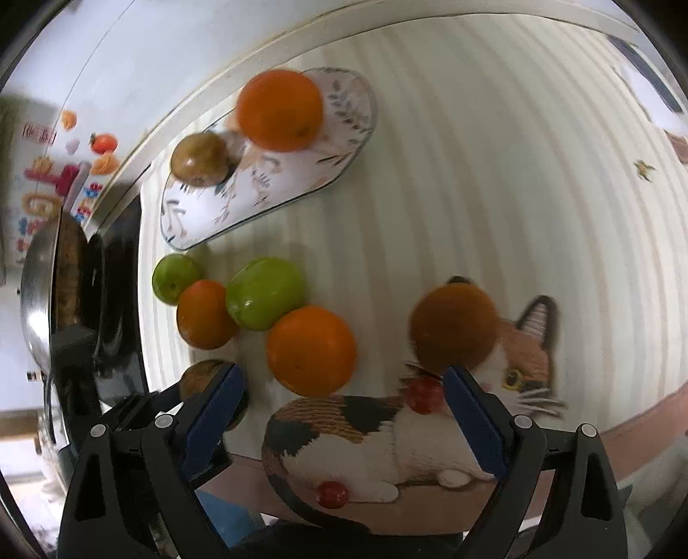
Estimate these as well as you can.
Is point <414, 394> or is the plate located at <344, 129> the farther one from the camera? plate located at <344, 129>
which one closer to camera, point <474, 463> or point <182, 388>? point <474, 463>
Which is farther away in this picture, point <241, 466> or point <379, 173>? point <241, 466>
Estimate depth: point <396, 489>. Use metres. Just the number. 0.175
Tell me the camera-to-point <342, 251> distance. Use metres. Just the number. 0.205
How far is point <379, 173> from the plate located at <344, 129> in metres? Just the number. 0.054
